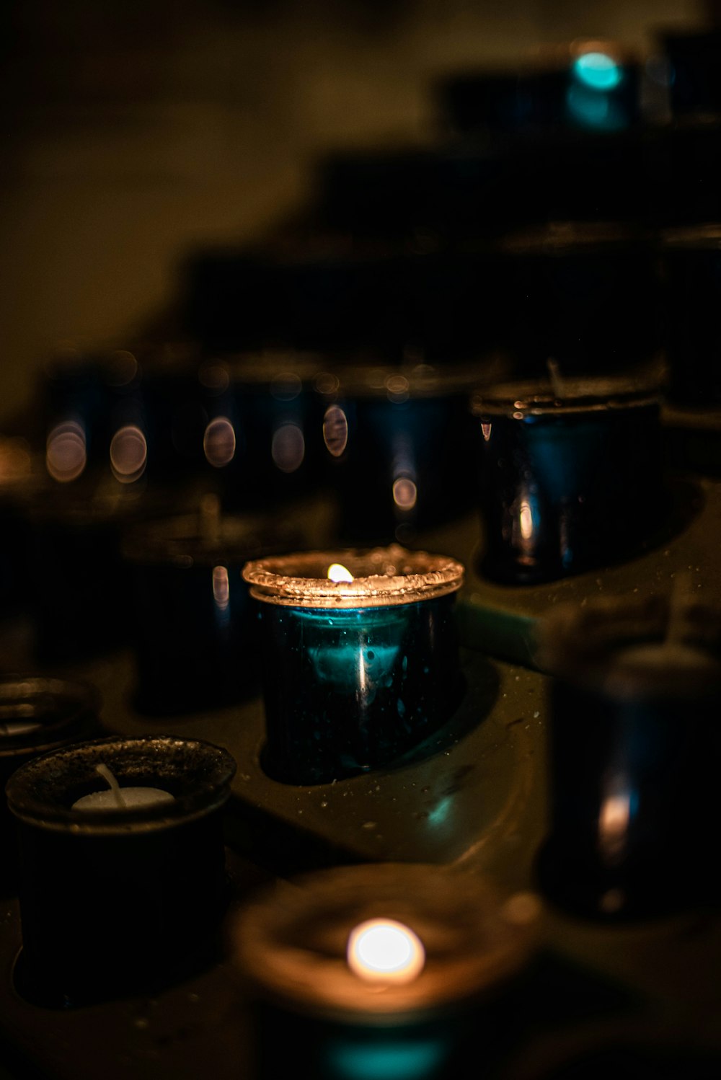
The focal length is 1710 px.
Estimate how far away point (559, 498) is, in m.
0.517
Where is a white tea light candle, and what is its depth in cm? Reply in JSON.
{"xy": [121, 795], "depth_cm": 45.8}
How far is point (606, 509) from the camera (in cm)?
51.9
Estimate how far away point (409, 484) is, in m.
0.614
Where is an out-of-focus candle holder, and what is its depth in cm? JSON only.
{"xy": [119, 869], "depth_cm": 44.3}
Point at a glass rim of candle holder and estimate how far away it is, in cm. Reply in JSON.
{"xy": [384, 891], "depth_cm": 38.9}
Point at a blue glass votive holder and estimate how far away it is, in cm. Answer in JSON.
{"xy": [355, 658], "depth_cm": 48.9}
